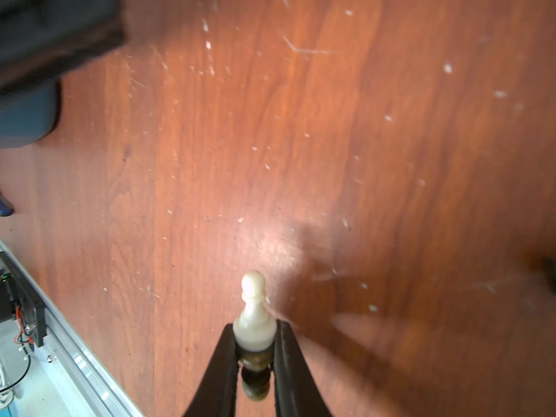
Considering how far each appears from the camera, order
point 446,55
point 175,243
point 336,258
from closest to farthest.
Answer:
1. point 446,55
2. point 336,258
3. point 175,243

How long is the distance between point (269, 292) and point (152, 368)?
0.452 feet

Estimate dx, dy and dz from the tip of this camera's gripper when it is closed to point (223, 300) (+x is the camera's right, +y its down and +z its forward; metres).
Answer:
(-0.022, -0.004, 0.027)

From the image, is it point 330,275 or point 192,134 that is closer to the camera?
point 330,275

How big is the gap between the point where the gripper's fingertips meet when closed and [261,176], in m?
0.062

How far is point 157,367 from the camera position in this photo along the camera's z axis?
169 mm

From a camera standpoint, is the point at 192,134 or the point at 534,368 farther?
the point at 192,134

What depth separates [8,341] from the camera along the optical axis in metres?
0.330

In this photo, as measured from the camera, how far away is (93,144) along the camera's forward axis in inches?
6.53

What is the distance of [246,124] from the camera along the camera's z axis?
0.327 feet

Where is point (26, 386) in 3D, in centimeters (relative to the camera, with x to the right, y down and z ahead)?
(-43.0, 28.4, 36.7)

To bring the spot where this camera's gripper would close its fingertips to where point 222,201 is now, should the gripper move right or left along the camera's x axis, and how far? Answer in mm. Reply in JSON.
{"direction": "left", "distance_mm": 20}

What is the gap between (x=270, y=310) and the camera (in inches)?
4.26

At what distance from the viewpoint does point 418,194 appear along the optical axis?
74mm

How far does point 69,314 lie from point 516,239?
1.204 feet

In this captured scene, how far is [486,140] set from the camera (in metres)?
0.065

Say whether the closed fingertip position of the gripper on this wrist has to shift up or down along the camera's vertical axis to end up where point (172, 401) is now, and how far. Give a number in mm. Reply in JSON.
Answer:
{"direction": "down", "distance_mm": 81}

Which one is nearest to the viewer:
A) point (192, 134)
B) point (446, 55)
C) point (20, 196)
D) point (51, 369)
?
point (446, 55)

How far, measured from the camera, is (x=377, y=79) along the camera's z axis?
0.074 meters

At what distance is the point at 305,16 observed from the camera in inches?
3.20

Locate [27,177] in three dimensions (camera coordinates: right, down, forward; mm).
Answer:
(-299, -35, 253)

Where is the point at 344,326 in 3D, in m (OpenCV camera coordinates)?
(0.025, 0.042, 0.091)

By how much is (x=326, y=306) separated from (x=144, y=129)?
0.134 meters

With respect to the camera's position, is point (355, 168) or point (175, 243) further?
point (175, 243)

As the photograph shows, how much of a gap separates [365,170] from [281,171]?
0.104 feet

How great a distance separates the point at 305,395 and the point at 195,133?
0.356 feet

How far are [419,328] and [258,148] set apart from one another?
8.2 cm
